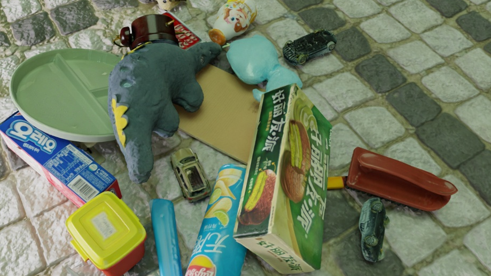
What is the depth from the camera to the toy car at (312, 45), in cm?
89.1
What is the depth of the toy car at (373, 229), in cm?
67.2
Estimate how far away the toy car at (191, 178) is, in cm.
72.6
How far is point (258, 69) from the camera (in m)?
0.819
